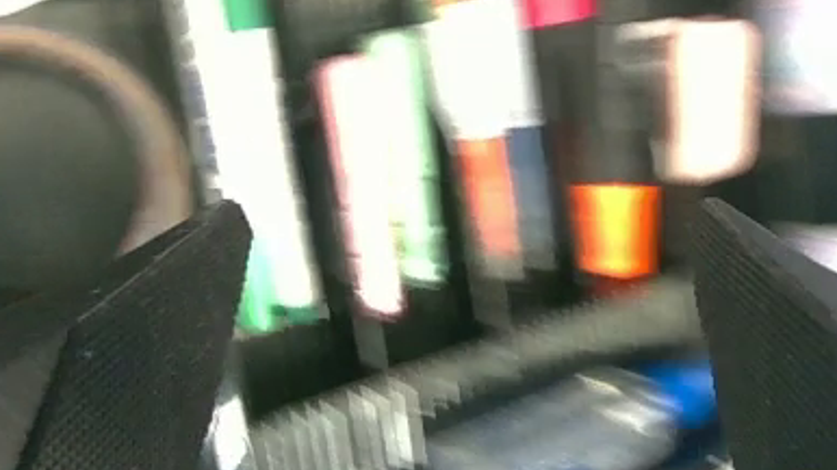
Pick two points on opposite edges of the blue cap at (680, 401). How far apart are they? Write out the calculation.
Actual span ≈ 2.5 cm
Edges: (673, 363), (685, 427)
Span in the image = √((685 - 673)² + (427 - 363)²) = 65 px
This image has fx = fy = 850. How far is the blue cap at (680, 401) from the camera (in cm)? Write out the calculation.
Depth = focal length · actual span / span in the image = 850 · 2.5 / 65 = 32.7 cm
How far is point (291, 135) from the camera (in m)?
0.268
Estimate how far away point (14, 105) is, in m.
0.237
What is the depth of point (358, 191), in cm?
27.3
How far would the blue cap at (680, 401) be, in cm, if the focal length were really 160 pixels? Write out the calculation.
Depth = focal length · actual span / span in the image = 160 · 2.5 / 65 = 6.2 cm
